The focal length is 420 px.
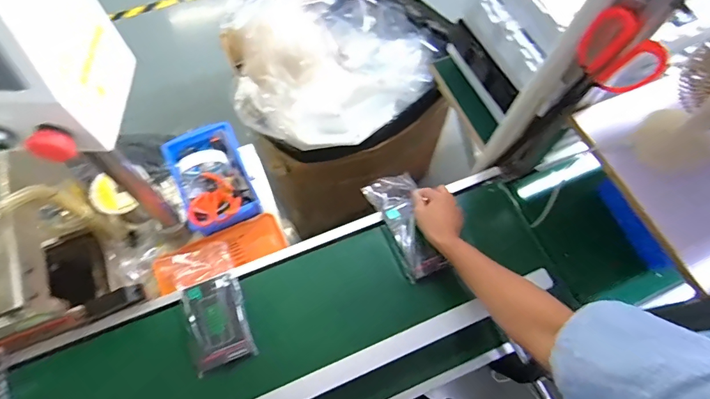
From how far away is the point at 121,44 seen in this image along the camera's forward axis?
0.449 m

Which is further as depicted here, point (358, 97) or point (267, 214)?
point (358, 97)

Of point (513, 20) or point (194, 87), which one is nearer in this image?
point (513, 20)

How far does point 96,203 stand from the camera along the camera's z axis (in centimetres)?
72.5

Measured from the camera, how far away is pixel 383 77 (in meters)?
1.149

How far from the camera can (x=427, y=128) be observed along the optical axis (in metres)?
1.384

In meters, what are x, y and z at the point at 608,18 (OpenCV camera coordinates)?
(0.310, -0.222, 0.518)

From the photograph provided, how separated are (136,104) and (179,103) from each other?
0.602 feet

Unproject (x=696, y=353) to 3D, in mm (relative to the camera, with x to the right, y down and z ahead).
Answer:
(261, 118, 323)

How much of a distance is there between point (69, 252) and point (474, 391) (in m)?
1.002

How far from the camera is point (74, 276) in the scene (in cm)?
91.7

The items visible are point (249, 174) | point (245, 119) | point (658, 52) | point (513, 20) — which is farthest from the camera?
point (245, 119)

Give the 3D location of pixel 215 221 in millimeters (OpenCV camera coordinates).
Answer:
(-249, 39, 746)

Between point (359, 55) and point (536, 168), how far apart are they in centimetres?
55.7

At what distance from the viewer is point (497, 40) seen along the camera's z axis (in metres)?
0.773

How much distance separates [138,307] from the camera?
2.277 ft

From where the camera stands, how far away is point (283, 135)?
41.80 inches

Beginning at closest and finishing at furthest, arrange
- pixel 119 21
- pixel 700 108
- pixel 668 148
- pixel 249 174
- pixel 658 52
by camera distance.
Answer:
pixel 658 52 < pixel 700 108 < pixel 668 148 < pixel 249 174 < pixel 119 21

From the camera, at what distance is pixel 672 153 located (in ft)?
2.062

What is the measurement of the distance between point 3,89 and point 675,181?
0.822 metres

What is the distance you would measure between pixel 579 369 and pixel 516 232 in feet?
1.365

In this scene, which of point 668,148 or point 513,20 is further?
point 513,20

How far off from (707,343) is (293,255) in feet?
1.809
